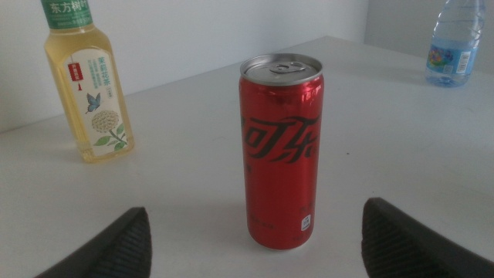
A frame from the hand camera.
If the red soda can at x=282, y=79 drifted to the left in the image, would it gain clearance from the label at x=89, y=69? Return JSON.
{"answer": "no"}
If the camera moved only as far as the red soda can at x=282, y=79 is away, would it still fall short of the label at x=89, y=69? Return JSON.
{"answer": "yes"}
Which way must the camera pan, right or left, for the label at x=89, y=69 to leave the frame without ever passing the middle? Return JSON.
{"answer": "right"}
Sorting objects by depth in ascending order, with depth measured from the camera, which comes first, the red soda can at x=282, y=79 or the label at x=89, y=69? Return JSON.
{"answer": "the red soda can"}
